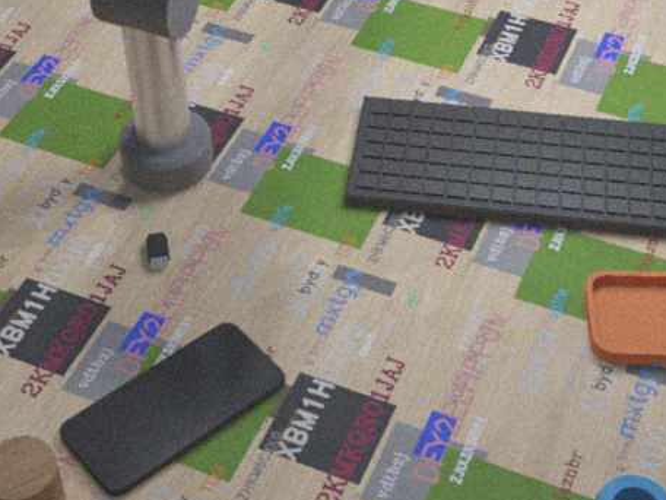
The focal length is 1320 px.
Estimate depth: the plug near (158, 250). 107.7 cm
Depth order question: does the keyboard near (564, 171) come after the phone near (171, 408) going away from the camera? yes
Depth reading at the spot at (213, 258)? 108.4 cm
the depth at the spot at (116, 491)? 92.7 cm
What's the z-distance of the spot at (149, 63) from the camera? 104.6 cm
Work out how far the spot at (72, 246) is from the camera's viewpoint. 109.3 cm
At what distance from the camera does the spot at (173, 46) appear? 104.4 cm
